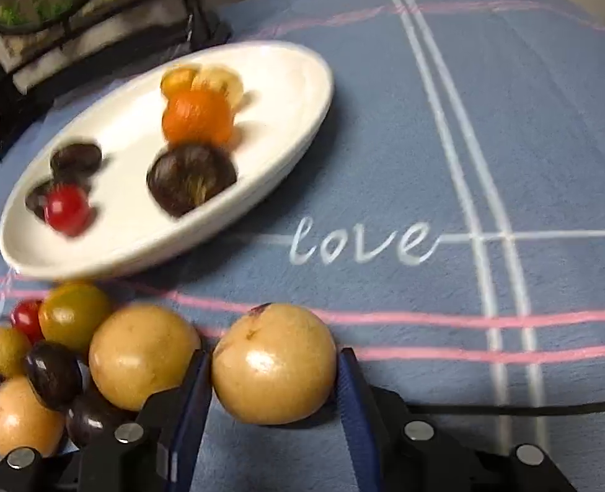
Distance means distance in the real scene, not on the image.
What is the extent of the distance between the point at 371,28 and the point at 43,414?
1.218ft

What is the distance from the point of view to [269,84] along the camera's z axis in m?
0.272

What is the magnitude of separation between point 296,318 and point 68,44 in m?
1.385

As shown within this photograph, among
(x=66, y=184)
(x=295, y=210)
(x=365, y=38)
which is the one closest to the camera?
(x=295, y=210)

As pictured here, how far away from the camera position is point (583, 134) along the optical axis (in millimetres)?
163

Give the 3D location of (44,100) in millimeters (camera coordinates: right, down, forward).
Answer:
(-372, -220, 434)

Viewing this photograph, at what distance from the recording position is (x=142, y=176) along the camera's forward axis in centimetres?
24.7

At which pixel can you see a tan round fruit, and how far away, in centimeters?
[273, 364], 10.5 centimeters

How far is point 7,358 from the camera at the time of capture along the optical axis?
0.132m

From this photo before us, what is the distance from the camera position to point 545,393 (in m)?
0.102

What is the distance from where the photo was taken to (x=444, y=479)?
60 mm

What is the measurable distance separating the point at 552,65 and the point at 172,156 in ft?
0.858

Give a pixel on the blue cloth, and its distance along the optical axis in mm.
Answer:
(560, 169), 154 mm

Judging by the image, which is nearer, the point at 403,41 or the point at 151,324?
the point at 151,324

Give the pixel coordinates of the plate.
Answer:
[281, 69]

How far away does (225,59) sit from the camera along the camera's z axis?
30.1 cm

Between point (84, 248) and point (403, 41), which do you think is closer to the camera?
point (84, 248)

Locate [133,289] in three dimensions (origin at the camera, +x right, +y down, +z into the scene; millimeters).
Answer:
(-88, 22, 185)

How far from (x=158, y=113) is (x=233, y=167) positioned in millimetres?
179

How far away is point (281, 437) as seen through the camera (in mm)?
121
